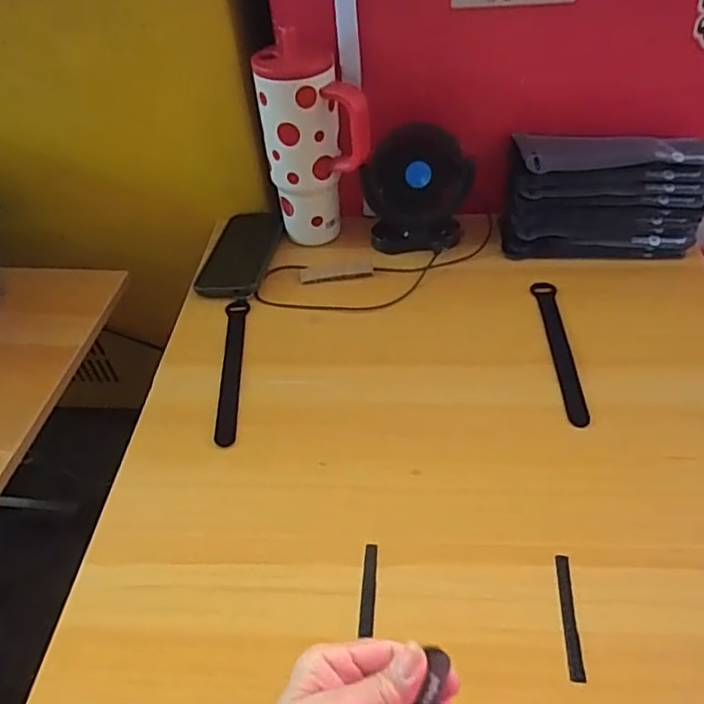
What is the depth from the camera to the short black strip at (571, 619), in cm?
40.5
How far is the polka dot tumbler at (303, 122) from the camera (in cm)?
65.8
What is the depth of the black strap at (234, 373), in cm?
59.3
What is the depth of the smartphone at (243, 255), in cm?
71.5
